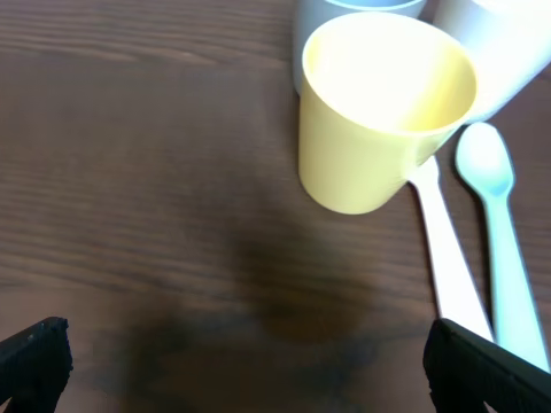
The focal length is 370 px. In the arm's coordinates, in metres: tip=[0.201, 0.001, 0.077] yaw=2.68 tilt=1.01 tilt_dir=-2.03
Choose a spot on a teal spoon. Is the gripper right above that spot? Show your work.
Teal spoon: pixel (483, 160)
Going straight down, the gripper lands at: (239, 383)
Offset right in the picture ≈ 0.150 m
Offset up in the picture ≈ 0.126 m
Picture right, in the arm's axes = (cos(yaw), sin(yaw)) = (cos(2.68), sin(2.68)) = (-0.895, 0.445)
Picture up, in the arm's axes = (-sin(yaw), cos(yaw)) = (-0.445, -0.895)
Move = offset right × picture right + offset up × picture up = 0.150 × (-0.895, 0.445) + 0.126 × (-0.445, -0.895) = (-0.190, -0.046) m
Goal = tip + move = (0.201, 0.001) + (-0.190, -0.046) = (0.011, -0.045) m
Length of the move = √((-0.190)² + (-0.046)²) = 0.195 m
Lined up (within 0.02 m)? 0.195 ≥ 0.02, so no
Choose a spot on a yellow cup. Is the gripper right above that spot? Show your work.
Yellow cup: pixel (389, 87)
Going straight down, the gripper lands at: (239, 383)
Offset right in the picture ≈ 0.080 m
Offset up in the picture ≈ 0.140 m
Picture right, in the arm's axes = (cos(yaw), sin(yaw)) = (cos(2.68), sin(2.68)) = (-0.895, 0.445)
Picture up, in the arm's axes = (-sin(yaw), cos(yaw)) = (-0.445, -0.895)
Move = offset right × picture right + offset up × picture up = 0.080 × (-0.895, 0.445) + 0.140 × (-0.445, -0.895) = (-0.134, -0.090) m
Goal = tip + move = (0.201, 0.001) + (-0.134, -0.090) = (0.067, -0.089) m
Length of the move = √((-0.134)² + (-0.090)²) = 0.161 m
Lined up (within 0.02 m)? 0.161 ≥ 0.02, so no
